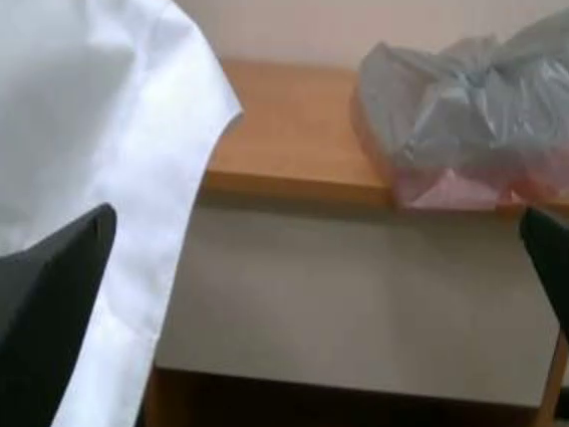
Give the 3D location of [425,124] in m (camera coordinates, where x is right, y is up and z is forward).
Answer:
(0.094, 0.045, 0.328)

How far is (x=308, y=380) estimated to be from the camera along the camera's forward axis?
1.499ft

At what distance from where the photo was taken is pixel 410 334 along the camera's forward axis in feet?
1.427

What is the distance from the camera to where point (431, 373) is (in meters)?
0.446

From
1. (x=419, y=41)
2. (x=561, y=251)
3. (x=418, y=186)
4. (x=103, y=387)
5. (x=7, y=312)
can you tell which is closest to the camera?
(x=7, y=312)

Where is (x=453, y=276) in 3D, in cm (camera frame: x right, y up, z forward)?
(14.1, -3.9, 41.5)

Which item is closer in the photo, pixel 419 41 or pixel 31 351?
pixel 31 351

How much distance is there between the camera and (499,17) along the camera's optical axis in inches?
26.17

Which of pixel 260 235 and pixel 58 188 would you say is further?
pixel 260 235

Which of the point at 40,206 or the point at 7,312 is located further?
the point at 40,206

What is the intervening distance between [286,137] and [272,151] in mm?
34

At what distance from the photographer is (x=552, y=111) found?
11.83 inches

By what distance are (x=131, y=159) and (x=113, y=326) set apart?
0.119ft

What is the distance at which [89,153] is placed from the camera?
145mm

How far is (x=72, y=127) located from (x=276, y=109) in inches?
14.97

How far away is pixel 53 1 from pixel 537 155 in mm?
265

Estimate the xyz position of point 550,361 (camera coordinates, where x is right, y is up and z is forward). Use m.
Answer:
(0.234, -0.097, 0.436)

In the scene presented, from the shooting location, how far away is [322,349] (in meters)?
0.446

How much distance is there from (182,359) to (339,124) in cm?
22.9

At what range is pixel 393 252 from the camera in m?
0.411

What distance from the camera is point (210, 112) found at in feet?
0.473

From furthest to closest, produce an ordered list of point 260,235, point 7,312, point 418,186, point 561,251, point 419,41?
point 419,41 > point 260,235 > point 418,186 > point 561,251 > point 7,312

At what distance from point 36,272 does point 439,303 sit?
1.260 ft
